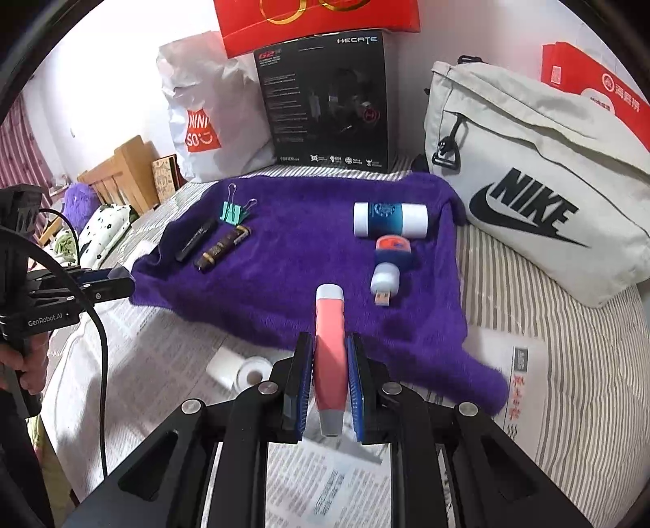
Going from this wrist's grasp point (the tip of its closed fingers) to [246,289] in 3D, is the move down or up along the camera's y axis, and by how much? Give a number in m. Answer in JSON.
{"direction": "up", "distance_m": 0.023}

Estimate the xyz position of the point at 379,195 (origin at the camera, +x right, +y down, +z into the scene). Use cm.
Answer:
(5.9, -9.6, 28.4)

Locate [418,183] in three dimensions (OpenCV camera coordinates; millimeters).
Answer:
(105, -111, 271)

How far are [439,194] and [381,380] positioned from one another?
0.757 feet

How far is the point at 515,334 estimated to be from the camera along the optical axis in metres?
0.17

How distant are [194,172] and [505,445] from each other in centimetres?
57.3

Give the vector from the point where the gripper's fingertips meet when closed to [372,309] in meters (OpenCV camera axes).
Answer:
(0.034, -0.009, 0.075)

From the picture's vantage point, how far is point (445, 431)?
6.2 centimetres

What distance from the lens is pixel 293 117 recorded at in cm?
35.0

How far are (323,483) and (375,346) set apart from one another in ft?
0.33

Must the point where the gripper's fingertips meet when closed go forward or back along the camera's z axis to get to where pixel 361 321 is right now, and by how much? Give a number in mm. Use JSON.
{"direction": "forward", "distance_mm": 68}

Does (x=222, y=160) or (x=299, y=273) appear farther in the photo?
(x=222, y=160)

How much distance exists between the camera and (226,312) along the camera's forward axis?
18.2cm

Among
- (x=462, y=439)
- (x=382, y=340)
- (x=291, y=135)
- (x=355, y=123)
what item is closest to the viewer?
(x=462, y=439)

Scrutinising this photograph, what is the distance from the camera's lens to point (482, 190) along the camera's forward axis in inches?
8.67

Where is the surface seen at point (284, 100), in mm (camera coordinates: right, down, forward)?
(-74, -286, 328)

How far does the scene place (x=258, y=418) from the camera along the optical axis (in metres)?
0.06

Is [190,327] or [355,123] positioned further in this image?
[355,123]

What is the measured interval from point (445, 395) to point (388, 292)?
92 millimetres

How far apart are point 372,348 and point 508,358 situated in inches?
4.51

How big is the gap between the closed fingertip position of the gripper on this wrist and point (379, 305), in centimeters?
8.7

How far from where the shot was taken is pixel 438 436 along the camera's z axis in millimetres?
63

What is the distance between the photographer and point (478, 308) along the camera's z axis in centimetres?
19.5

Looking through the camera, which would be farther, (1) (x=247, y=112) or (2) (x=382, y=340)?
(1) (x=247, y=112)

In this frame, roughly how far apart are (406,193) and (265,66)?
305mm

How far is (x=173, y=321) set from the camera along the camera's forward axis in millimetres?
225

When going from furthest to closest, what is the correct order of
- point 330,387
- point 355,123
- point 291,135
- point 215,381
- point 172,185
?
point 172,185 > point 291,135 > point 355,123 > point 215,381 > point 330,387
